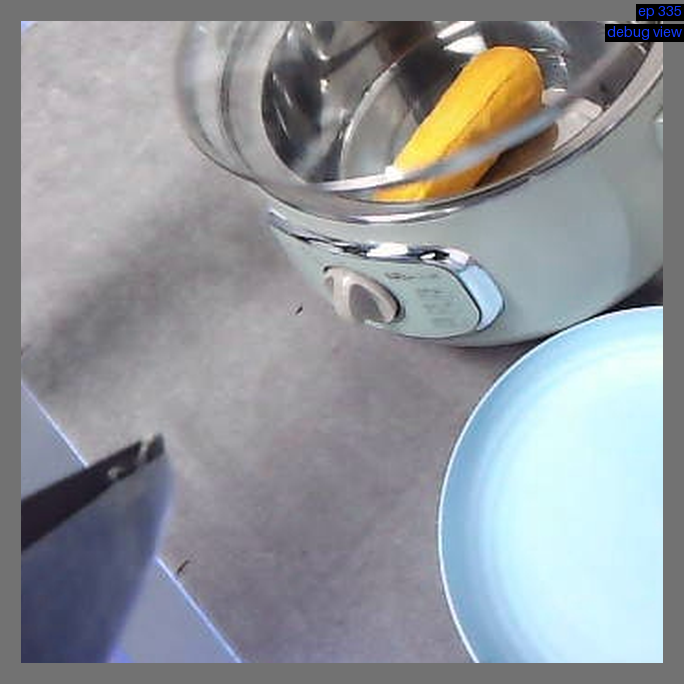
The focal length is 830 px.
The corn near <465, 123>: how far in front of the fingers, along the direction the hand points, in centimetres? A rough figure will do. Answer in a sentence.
Ignoring sideways offset, the corn near <465, 123> is ahead of the fingertips along the tool axis by 31 cm.
